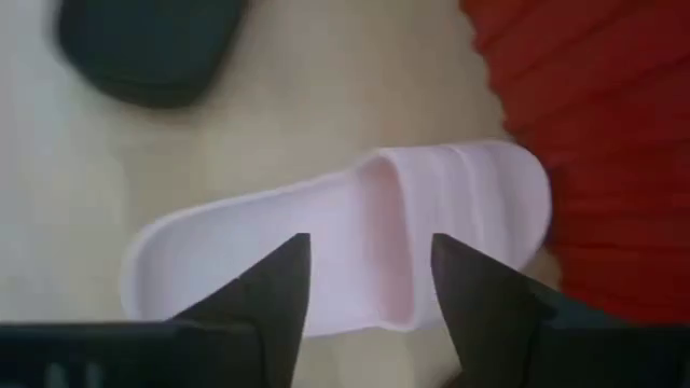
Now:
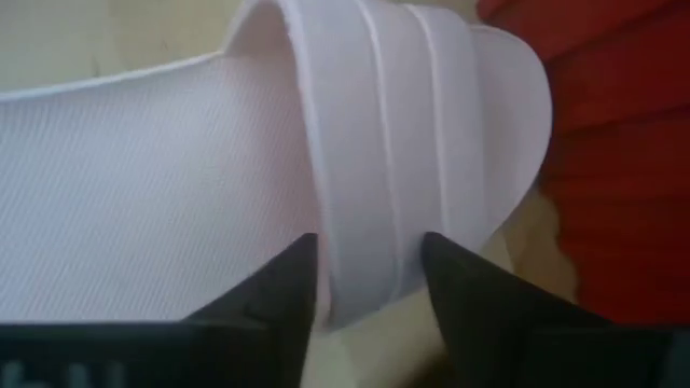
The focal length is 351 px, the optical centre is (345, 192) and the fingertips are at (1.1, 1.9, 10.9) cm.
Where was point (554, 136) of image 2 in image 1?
[557, 215]
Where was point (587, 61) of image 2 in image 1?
[574, 174]
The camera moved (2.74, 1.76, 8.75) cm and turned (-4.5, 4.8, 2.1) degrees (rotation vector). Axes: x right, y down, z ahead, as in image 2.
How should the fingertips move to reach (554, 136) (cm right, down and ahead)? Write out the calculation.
Match in image 1: (557, 215)
Lens distortion: small
Without the rotation = (557, 215) rotated by (4.5, -4.8, -2.1) degrees = (519, 180)
Disparity in y = 180 - 136 = 44 px
Pixels from centre = 180 - 192 = -12 px
Depth = (focal length · move down - pixels from centre · move ahead) / disparity = (351 · 1.76 - (-12) · 8.75) / 44 = (617.76 - (-105)) / 44 = 722.76 / 44 = 16.4 cm
Right of the camera = (x - centre x) · depth / focal length = (554 - 345) · 16.4 / 351 = 9.8 cm
Down from the camera = (y - centre y) · depth / focal length = (136 - 192) · 16.4 / 351 = -2.6 cm
Offset = (right, down, depth) - fingertips = (9.8, -2.6, 16.4) - (1.1, 1.9, 10.9) = (8.7, -4.5, 5.5) cm
Between the fingers? no
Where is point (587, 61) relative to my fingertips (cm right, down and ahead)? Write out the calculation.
Match in image 1: (574, 174)
Lens distortion: small
Without the rotation = (574, 174) rotated by (4.5, -4.8, -2.1) degrees = (534, 140)
Disparity in y = 140 - 61 = 79 px
Pixels from centre = 140 - 192 = -52 px
Depth = (focal length · move down - pixels from centre · move ahead) / disparity = (351 · 1.76 - (-52) · 8.75) / 79 = (617.76 - (-455)) / 79 = 1072.76 / 79 = 13.6 cm
Right of the camera = (x - centre x) · depth / focal length = (587 - 345) · 13.6 / 351 = 9.4 cm
Down from the camera = (y - centre y) · depth / focal length = (61 - 192) · 13.6 / 351 = -5.1 cm
Offset = (right, down, depth) - fingertips = (9.4, -5.1, 13.6) - (1.1, 1.9, 10.9) = (8.3, -7.0, 2.7) cm
Between the fingers? no
